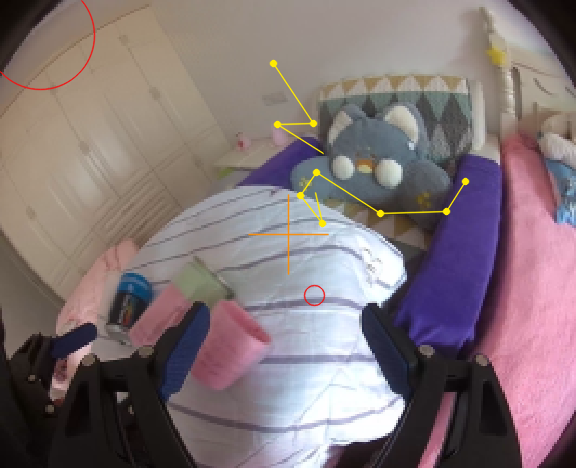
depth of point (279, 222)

32.6 centimeters

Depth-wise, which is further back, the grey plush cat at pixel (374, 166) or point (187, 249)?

the grey plush cat at pixel (374, 166)

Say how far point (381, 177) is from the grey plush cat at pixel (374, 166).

4.9 centimeters

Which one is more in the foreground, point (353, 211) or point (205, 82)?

point (353, 211)

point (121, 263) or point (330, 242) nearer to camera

point (330, 242)

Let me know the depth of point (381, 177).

62.5 centimeters

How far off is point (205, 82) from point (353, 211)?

183.2 centimeters

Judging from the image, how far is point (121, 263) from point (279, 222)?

129.1 centimeters

